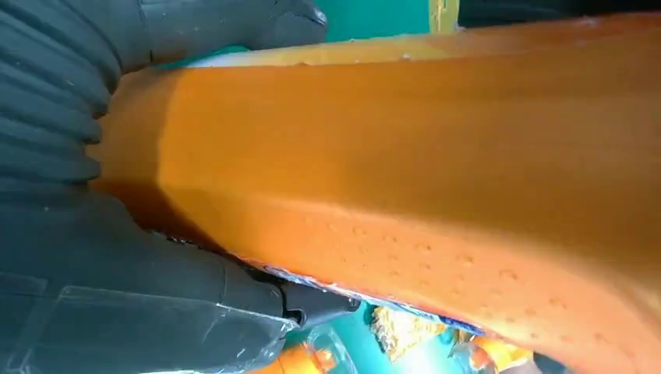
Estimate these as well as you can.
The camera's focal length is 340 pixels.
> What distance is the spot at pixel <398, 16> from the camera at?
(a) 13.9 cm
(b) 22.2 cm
b
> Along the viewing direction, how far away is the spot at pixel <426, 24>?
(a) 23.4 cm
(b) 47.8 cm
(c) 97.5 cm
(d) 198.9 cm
a
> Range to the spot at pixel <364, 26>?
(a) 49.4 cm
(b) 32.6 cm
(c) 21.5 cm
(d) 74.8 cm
c
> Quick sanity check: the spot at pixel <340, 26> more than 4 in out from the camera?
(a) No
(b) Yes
b
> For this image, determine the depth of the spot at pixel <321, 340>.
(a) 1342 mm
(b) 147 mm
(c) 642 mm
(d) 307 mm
d
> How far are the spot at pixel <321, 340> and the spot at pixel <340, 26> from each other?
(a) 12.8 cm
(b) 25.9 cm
b
